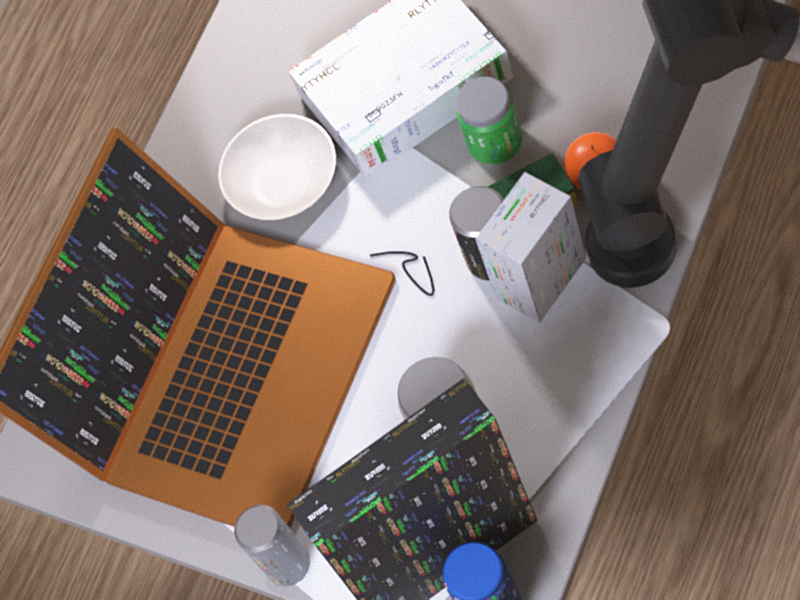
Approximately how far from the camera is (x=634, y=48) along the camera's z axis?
2.285 metres

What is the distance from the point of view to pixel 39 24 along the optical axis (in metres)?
3.428

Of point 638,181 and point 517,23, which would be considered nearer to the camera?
point 638,181

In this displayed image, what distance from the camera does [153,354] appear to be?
220.0 cm

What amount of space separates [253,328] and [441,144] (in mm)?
331

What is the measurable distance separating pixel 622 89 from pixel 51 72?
57.02 inches

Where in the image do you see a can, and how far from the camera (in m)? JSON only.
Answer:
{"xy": [272, 545], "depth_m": 1.952}

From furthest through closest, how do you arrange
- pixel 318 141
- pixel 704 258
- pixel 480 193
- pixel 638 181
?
1. pixel 704 258
2. pixel 318 141
3. pixel 480 193
4. pixel 638 181

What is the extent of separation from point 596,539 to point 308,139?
2.782 feet

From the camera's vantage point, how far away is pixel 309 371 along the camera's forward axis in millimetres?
2165

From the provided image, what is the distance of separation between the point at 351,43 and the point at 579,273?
41.9 centimetres

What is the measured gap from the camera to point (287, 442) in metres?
2.131

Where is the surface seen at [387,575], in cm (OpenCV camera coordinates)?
(-1.3, 28.6, 190.5)

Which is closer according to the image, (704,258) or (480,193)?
(480,193)

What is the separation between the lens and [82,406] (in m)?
2.120

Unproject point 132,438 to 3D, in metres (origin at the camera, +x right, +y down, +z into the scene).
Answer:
(-0.317, 0.164, 2.174)

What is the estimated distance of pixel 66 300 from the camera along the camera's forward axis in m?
2.087

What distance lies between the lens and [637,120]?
1.895 meters
